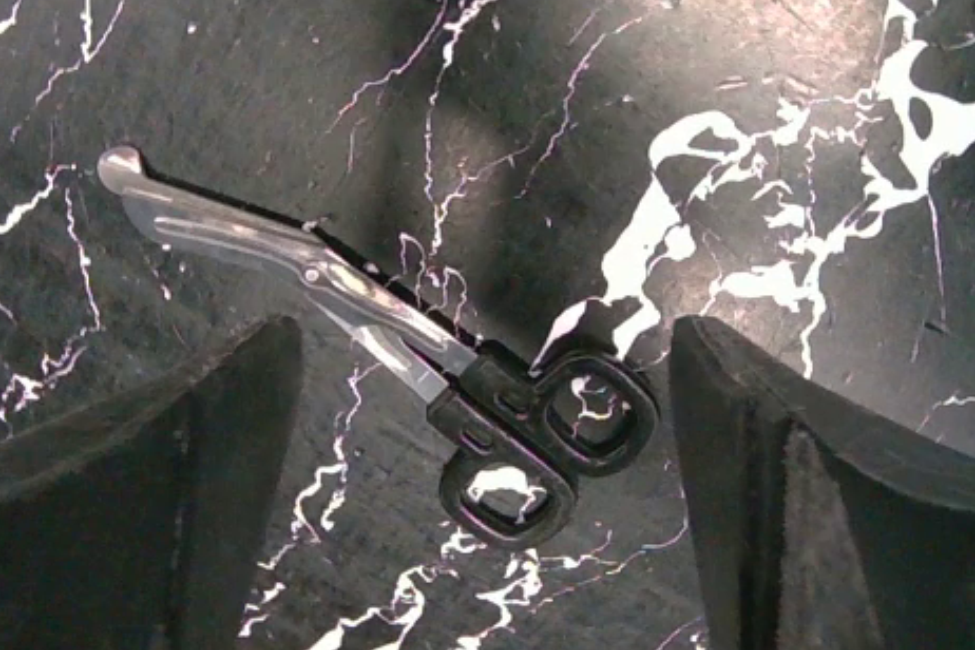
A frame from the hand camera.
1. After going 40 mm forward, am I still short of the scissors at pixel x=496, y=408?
nope
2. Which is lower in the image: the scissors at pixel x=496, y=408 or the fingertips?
the scissors at pixel x=496, y=408
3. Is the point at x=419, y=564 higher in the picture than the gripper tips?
nope
